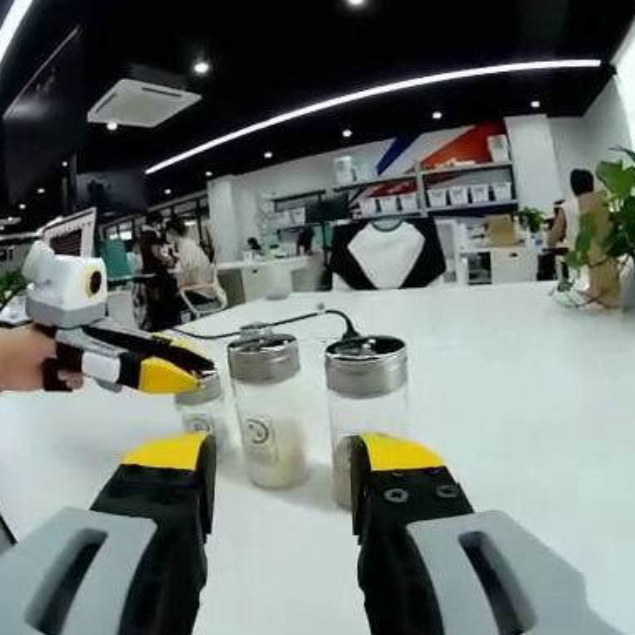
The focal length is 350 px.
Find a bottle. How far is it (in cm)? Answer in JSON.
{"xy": [265, 361], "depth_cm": 24.0}
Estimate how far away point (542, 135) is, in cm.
363.5
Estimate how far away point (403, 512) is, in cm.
6.4
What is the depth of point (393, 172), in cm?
498.3
